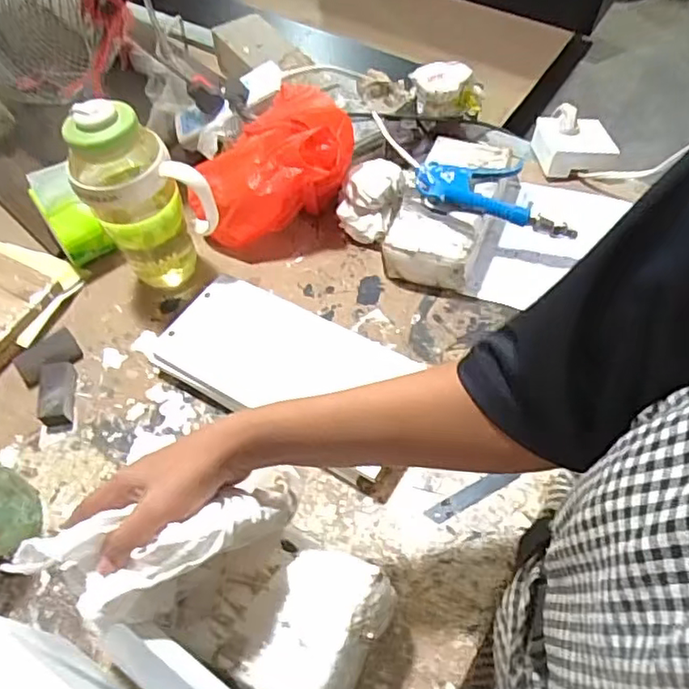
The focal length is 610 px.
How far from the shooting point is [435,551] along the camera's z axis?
1.793 ft

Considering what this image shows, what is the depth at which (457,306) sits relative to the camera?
690 millimetres

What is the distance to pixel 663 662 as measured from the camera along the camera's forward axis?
227 mm

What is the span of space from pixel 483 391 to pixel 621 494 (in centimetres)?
13.6

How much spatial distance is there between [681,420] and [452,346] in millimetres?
409

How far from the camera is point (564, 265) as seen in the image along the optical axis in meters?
0.71

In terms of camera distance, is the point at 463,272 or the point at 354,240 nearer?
the point at 463,272

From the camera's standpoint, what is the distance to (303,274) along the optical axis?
2.436ft

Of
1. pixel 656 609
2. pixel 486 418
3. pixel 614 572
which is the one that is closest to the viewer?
pixel 656 609

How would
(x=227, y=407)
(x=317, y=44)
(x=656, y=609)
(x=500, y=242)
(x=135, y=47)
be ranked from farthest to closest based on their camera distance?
1. (x=317, y=44)
2. (x=135, y=47)
3. (x=500, y=242)
4. (x=227, y=407)
5. (x=656, y=609)

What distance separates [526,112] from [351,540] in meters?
1.48

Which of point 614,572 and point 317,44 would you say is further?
point 317,44

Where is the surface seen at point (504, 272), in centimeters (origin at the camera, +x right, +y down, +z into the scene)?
(18.9, -8.5, 72.1)

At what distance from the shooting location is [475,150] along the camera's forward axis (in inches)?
29.34

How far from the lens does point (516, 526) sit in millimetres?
547

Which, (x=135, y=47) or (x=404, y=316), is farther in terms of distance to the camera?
(x=135, y=47)

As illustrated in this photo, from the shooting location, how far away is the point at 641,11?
77.46 inches

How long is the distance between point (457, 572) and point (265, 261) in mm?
430

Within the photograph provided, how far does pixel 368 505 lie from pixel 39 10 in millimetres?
819

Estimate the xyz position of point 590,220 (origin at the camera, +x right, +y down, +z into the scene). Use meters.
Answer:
(0.306, -0.154, 0.759)

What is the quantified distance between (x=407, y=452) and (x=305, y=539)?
12.4cm

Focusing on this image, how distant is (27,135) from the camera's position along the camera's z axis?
0.85 m

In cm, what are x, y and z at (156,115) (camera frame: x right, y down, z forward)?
(-25.8, -31.5, 83.8)
